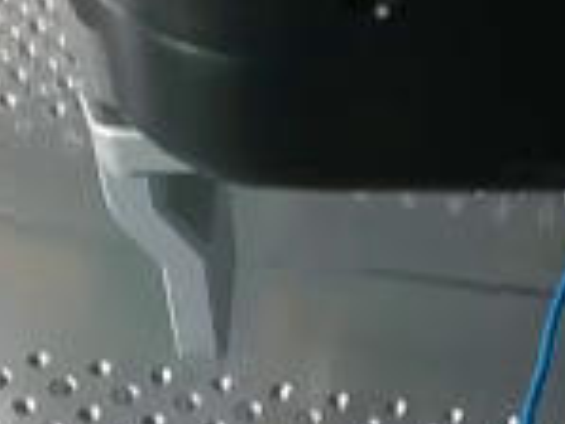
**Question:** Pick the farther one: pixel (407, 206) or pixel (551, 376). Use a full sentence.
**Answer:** For pixel (407, 206) versus pixel (551, 376), the deeper object is pixel (407, 206).

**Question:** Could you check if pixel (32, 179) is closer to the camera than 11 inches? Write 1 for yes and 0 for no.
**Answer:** 0

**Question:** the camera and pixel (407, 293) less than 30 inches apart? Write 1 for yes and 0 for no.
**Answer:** 1

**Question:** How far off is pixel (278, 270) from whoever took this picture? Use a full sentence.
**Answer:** Pixel (278, 270) is at a depth of 17.0 inches.

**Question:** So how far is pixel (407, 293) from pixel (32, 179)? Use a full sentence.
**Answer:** The 3D distance between pixel (407, 293) and pixel (32, 179) comes to 5.9 inches.

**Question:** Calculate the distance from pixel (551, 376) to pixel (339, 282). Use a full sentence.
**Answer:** The vector from pixel (551, 376) to pixel (339, 282) has a length of 3.4 inches.

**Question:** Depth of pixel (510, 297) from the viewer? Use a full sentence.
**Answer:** Measured from the camera, pixel (510, 297) is 17.4 inches away.

